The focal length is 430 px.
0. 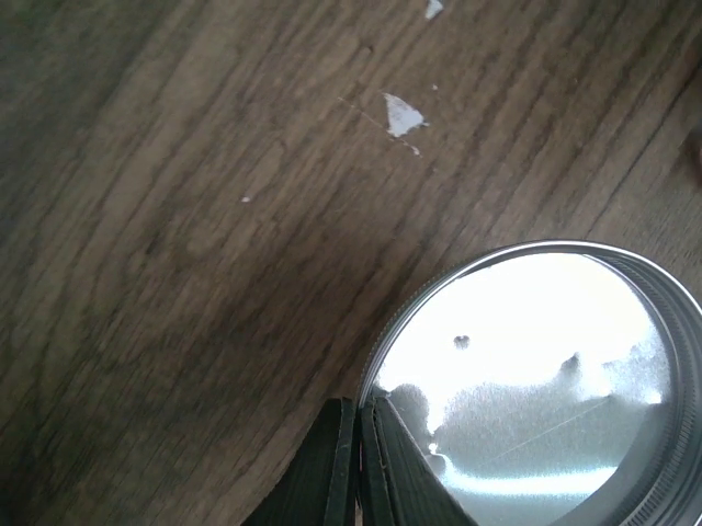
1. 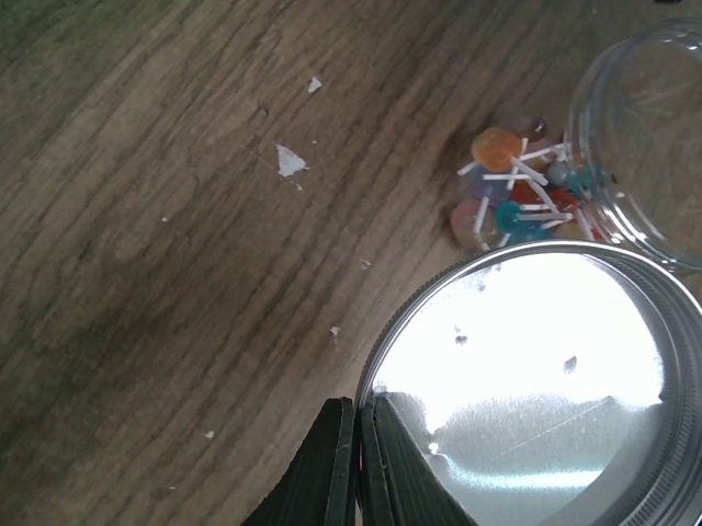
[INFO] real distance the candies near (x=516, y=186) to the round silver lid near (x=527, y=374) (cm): 12.2
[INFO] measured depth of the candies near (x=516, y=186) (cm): 20.2
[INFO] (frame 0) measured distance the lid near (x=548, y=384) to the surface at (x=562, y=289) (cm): 2.4
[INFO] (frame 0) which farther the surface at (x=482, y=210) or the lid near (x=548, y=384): surface at (x=482, y=210)
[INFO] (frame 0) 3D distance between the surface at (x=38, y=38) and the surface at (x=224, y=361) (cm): 11.8
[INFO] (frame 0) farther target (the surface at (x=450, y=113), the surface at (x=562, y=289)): surface at (x=450, y=113)
